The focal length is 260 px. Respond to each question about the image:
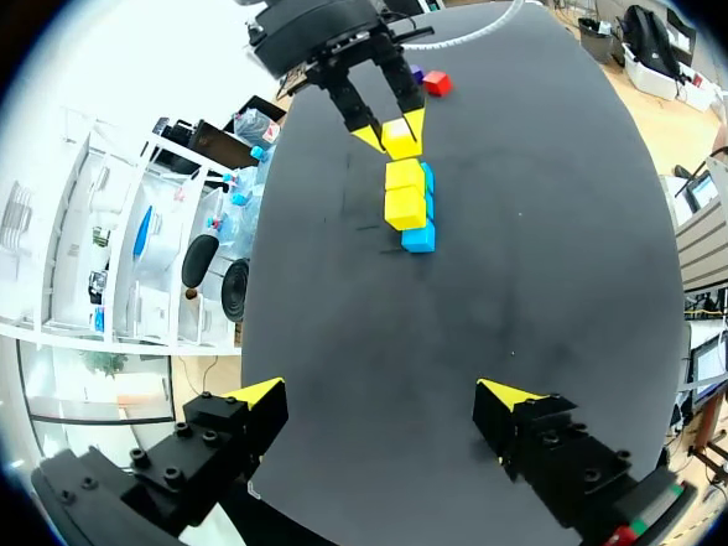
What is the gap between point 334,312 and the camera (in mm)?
350

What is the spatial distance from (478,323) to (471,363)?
4.3 cm

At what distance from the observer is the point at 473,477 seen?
8.28 inches

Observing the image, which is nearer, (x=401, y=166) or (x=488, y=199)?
(x=401, y=166)

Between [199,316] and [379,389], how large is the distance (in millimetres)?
1390

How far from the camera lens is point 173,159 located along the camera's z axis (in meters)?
1.330

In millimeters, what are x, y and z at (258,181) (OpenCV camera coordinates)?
(-564, -490, 1246)

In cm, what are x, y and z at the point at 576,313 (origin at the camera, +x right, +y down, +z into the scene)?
(21.7, 3.9, 19.9)

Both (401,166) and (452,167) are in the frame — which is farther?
(452,167)

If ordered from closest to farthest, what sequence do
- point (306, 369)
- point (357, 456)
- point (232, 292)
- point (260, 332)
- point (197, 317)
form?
point (357, 456) < point (306, 369) < point (260, 332) < point (232, 292) < point (197, 317)

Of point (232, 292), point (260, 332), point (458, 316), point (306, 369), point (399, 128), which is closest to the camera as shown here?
point (399, 128)

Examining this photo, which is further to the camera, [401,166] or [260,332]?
[260,332]

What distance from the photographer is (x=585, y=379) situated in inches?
7.01

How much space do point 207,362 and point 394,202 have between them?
2265 millimetres

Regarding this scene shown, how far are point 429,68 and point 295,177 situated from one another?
1.077 ft

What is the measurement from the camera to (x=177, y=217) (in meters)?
1.178

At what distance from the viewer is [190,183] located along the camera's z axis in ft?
4.325

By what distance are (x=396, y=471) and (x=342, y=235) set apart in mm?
330

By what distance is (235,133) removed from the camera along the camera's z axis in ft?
5.440

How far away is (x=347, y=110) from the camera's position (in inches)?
7.98

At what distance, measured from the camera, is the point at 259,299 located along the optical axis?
1.443ft

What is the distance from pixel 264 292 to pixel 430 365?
30.7 centimetres

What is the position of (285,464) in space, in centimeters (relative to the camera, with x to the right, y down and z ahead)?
(-14.2, 32.7, 34.5)
